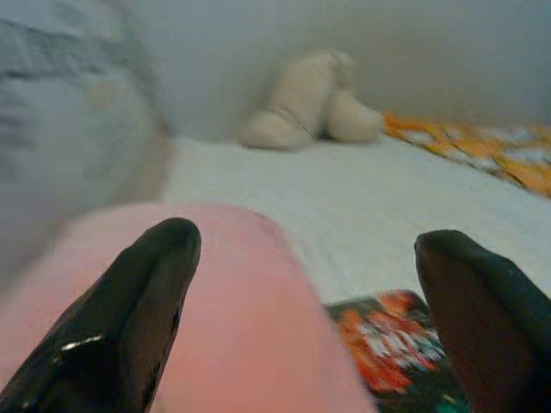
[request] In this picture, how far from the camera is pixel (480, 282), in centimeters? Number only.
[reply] 7.2
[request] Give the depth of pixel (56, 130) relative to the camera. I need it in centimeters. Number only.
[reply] 40.1
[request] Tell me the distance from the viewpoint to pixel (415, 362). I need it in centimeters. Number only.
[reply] 32.9
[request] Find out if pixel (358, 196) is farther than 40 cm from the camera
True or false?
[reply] true
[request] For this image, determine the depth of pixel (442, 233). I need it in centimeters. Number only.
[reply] 9.4
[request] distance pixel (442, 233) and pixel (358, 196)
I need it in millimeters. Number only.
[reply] 656
